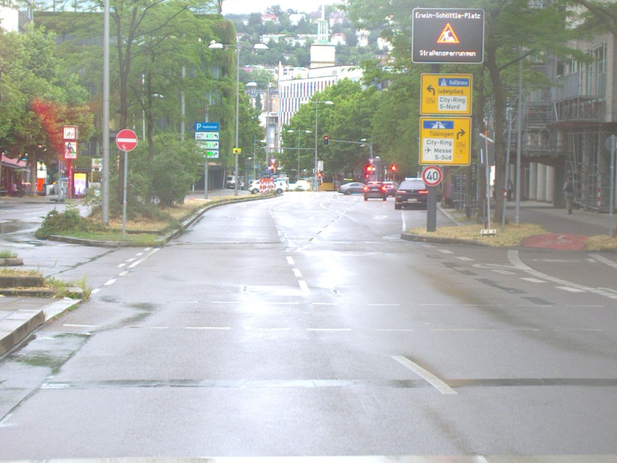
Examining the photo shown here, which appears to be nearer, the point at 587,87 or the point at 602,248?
the point at 602,248

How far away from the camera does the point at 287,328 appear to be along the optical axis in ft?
60.0

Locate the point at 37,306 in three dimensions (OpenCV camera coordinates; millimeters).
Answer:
(-3426, 938, 20350)

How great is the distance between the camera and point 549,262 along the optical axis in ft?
115

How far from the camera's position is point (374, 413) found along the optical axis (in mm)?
11142

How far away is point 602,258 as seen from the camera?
37.1m

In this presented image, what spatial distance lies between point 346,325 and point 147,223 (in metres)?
31.5

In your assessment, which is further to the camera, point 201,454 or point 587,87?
point 587,87

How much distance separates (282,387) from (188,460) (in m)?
3.49

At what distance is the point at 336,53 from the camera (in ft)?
156

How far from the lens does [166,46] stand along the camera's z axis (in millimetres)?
62994

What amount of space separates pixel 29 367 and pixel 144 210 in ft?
132

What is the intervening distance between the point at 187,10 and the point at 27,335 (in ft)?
128

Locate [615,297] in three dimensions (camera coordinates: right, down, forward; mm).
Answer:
(4550, 967, 24059)

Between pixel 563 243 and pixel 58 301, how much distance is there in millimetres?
23609

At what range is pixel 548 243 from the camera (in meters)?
43.0

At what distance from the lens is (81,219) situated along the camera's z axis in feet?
157

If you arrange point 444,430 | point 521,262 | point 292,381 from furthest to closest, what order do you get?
point 521,262 > point 292,381 > point 444,430

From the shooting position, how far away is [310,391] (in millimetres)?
12574

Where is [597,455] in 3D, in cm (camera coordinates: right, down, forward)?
(169, 130, 947)

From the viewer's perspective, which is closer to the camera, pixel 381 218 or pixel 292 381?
pixel 292 381

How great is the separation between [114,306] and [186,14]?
111ft

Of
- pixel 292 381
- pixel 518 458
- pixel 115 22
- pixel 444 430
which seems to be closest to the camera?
pixel 518 458
